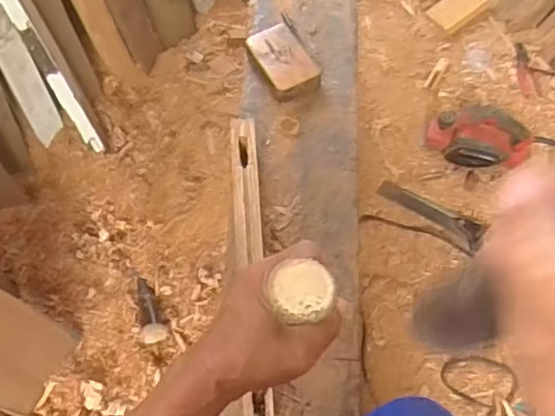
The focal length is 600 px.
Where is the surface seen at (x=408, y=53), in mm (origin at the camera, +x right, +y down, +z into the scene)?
(371, -439, 1722)

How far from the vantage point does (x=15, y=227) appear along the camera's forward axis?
114.7 cm

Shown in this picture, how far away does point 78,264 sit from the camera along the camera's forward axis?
1182 mm

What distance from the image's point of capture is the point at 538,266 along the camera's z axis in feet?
0.70

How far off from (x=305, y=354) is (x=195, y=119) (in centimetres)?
108.7

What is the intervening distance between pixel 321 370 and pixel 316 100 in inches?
16.13

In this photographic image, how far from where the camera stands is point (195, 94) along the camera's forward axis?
148.6 centimetres

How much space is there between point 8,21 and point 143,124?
0.39m

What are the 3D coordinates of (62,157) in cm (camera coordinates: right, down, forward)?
(-47.7, -11.2, 130.4)

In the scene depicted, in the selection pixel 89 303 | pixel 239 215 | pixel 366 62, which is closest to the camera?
pixel 239 215

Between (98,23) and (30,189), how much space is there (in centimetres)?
42.9

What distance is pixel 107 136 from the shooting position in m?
1.36

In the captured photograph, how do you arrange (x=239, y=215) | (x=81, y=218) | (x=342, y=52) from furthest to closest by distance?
(x=81, y=218) → (x=342, y=52) → (x=239, y=215)

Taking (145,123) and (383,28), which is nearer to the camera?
(145,123)

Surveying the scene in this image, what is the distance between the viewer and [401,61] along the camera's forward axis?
1.71 metres

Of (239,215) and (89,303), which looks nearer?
(239,215)

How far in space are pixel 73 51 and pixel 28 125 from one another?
201 millimetres

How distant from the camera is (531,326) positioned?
0.22 m

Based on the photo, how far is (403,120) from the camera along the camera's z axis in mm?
1630

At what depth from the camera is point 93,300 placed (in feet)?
3.73

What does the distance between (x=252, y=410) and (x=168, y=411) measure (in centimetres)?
27.2

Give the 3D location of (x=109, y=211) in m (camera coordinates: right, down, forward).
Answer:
(-0.365, 0.007, 1.286)

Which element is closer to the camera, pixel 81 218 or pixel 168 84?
pixel 81 218
